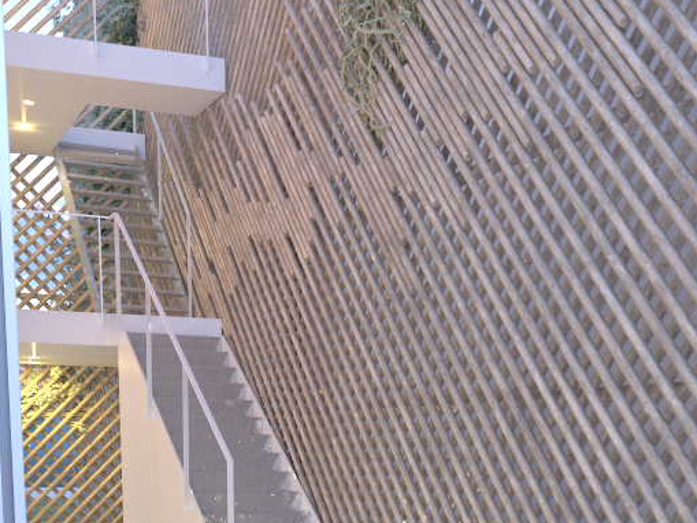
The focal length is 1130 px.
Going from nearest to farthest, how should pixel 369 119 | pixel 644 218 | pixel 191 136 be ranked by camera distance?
pixel 644 218, pixel 369 119, pixel 191 136

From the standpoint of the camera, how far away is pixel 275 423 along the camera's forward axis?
18.4ft

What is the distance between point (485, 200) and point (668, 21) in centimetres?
88

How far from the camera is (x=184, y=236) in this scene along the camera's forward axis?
7118 mm

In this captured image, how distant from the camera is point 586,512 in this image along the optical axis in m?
3.23

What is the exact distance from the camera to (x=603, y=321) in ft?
10.8

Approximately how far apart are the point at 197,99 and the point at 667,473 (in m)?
4.34

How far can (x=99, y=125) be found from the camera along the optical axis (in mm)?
8740

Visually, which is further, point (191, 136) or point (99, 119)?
point (99, 119)

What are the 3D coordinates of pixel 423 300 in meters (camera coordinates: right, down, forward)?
(0.27, 0.15, 4.27)

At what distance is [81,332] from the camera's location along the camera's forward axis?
6161mm

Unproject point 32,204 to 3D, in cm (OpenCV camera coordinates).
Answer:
(-208, -31, 807)

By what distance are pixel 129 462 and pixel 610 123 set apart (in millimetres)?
3499

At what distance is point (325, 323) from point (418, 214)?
3.34ft

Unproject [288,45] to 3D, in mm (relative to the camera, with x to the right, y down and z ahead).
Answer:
(-269, -932, 5865)

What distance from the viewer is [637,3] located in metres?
3.42

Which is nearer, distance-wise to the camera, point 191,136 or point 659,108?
point 659,108

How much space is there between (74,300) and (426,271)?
439cm

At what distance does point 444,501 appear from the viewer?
401 cm

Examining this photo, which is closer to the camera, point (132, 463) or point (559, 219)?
point (559, 219)

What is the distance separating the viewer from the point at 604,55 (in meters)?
3.44

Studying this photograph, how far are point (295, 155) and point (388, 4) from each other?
104 centimetres

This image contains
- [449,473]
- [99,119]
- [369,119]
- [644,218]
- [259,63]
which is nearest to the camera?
[644,218]
